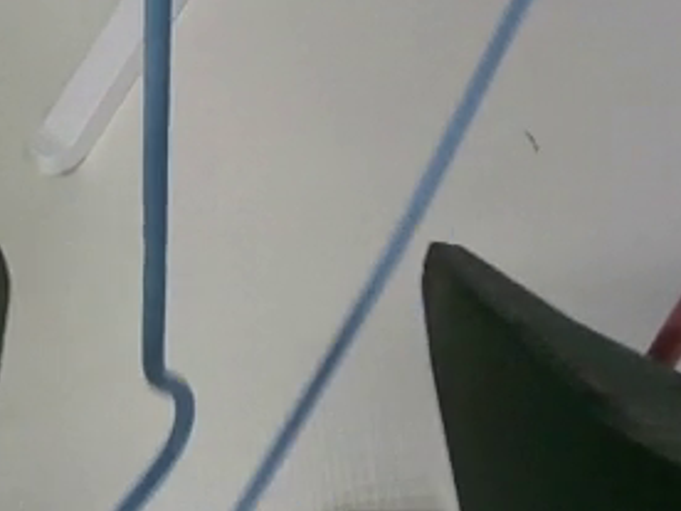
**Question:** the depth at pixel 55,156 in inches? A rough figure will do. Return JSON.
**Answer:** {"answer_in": 23}

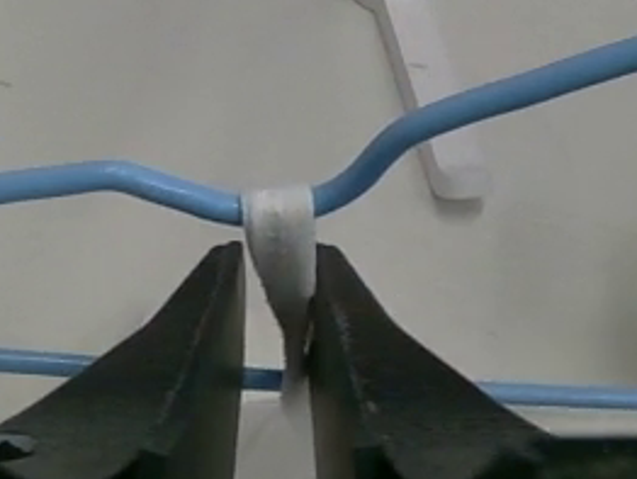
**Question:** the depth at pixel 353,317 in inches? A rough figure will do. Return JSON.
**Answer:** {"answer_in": 4}

